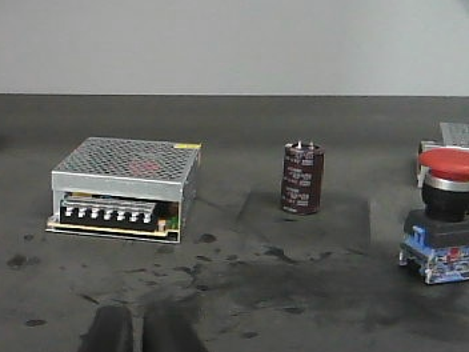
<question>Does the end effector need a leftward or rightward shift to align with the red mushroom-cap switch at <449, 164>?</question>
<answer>right</answer>
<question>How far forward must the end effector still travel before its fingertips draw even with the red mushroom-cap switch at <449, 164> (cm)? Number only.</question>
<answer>26.2</answer>
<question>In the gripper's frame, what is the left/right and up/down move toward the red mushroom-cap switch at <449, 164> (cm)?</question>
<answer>18.7 to the right; 6.2 down</answer>
